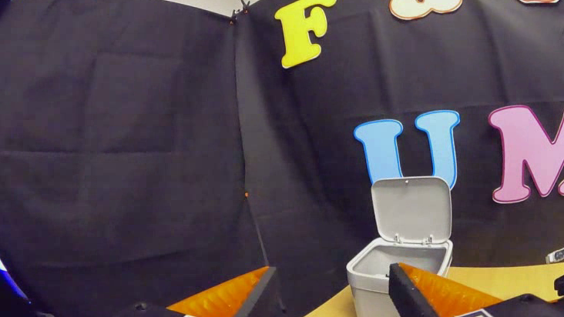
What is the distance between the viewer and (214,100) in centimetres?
96.0

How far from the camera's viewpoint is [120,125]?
0.71 meters

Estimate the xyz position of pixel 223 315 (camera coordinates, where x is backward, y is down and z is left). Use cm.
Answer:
(-8.9, 8.0, 3.1)

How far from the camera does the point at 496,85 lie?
1.433 feet

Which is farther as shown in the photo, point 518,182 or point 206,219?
point 206,219

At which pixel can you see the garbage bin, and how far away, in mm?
[374, 305], 416 mm

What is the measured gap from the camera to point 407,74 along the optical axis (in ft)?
2.05

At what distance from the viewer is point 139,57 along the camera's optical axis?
0.77 m

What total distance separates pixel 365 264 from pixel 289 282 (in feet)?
1.80

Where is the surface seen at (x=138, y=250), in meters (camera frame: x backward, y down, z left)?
(-0.678, 0.343, 0.501)

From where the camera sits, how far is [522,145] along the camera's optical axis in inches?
16.06

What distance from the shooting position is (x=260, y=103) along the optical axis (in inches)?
39.20

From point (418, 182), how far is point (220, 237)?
0.71m

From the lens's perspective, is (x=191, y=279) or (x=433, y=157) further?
(x=191, y=279)

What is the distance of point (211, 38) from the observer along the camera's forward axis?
984 millimetres

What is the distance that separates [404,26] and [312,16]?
0.38 m

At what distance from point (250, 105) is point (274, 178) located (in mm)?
359

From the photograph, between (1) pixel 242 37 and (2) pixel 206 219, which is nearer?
(2) pixel 206 219
